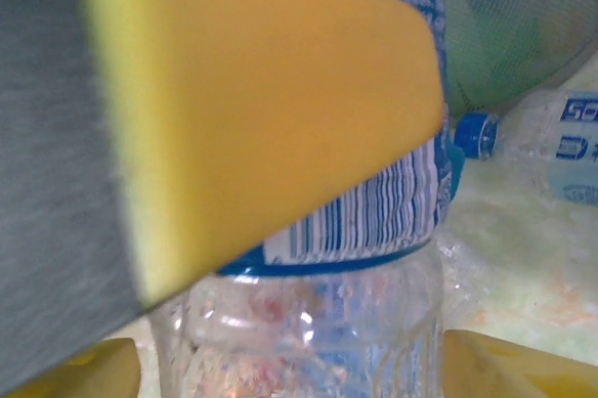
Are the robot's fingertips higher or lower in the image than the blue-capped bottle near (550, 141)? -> lower
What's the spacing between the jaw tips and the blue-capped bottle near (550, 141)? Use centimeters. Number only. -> 21.3
